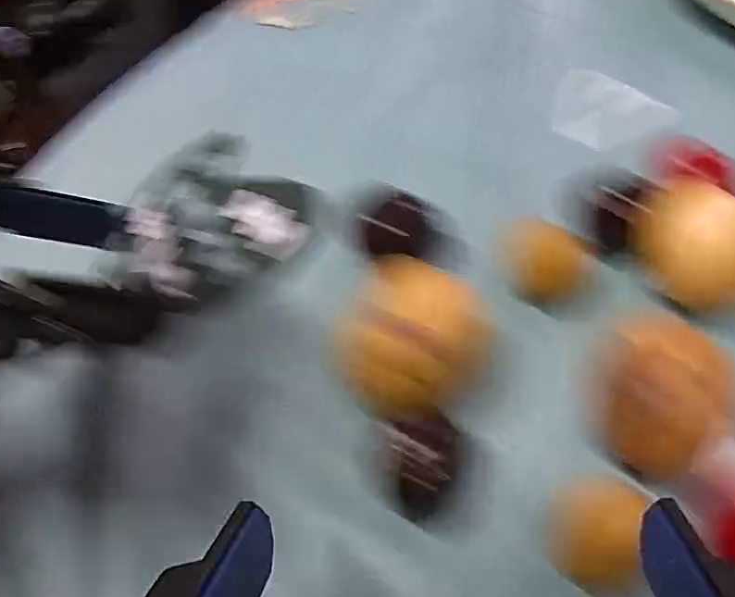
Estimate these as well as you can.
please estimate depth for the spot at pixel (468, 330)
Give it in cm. It's 15.0 centimeters away.
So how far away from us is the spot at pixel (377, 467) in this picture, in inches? It's 6.5 inches away.
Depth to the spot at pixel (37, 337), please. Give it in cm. Roughly 11.7 centimeters from the viewpoint.
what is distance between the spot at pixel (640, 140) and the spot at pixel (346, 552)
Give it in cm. I'd say 19.3 centimeters.
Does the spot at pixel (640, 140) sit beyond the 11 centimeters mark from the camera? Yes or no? Yes.
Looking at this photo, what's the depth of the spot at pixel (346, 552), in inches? About 6.0 inches from the camera.
